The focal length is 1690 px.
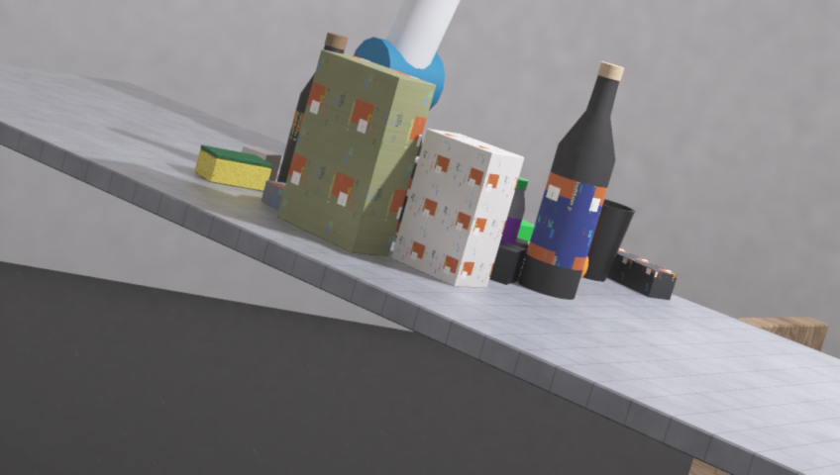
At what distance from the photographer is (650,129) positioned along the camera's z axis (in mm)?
5608

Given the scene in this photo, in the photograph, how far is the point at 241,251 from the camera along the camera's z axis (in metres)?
2.03

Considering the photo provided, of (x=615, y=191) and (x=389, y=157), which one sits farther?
(x=615, y=191)

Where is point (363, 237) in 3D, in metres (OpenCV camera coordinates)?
(-0.070, -0.001, 2.065)

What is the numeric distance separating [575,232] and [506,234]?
11.3cm

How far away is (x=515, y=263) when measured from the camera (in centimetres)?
214.3

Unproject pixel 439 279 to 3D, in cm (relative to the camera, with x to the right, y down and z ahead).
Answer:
(2.3, 5.1, 204.6)

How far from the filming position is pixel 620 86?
18.119 feet

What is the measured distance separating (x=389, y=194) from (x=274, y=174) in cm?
39.2

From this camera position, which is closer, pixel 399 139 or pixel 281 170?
pixel 399 139

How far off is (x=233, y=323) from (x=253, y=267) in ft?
1.03

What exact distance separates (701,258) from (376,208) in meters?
3.90

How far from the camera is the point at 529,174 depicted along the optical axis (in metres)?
5.48

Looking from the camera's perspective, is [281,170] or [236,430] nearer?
[281,170]

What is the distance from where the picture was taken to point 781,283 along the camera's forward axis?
5.98m

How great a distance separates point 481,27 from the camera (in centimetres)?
527.7

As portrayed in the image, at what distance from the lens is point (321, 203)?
2.10 metres

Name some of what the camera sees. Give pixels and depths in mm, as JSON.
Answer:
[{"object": "box", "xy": [457, 209], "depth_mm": 2033}, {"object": "bottle", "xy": [574, 196], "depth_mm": 2122}]
